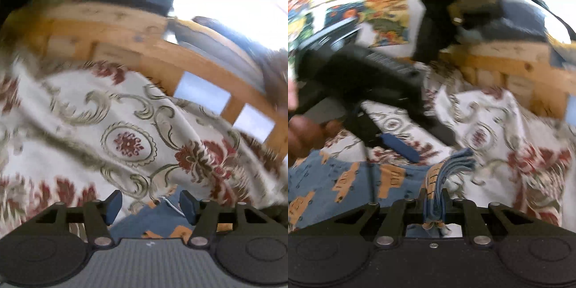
Prompt: Please compute the straight-line distance between the wooden bed rail @ 193,64 and the surface at 175,101. Use centimetres. Use a full sentence.
Response: distance from the wooden bed rail @ 193,64 to the surface at 175,101 is roughly 11.6cm

Prompt: Camera distance of the wooden bed rail @ 193,64? Use centimetres. Use a full sentence.
Response: The estimated depth of the wooden bed rail @ 193,64 from the camera is 37.1cm.

Prompt: What's the camera's distance to the surface at 98,141? Use centimetres. Use a full sentence.
Response: The camera's distance to the surface at 98,141 comes out to 24.6cm.

Prompt: How far back from the surface at 45,153 is the surface at 203,98 along the optical axis? Use centimetres. Use a full sentence.
Response: From the viewpoint, the surface at 203,98 is farther than the surface at 45,153 by approximately 20.7cm.

Prompt: Is the surface at 175,101 or the bedspread @ 83,124 the nearer one? Use a full sentence.
Response: Comparing the surface at 175,101 and the bedspread @ 83,124, the smaller distance from the camera belongs to the bedspread @ 83,124.

Prompt: Tell me whether the surface at 236,67 is closer to the camera than the surface at 51,118. Yes or no?
Response: No

Prompt: Quick one: depth of the surface at 39,55? Use centimetres. Use a full sentence.
Response: The range from the camera to the surface at 39,55 is 41.6cm.

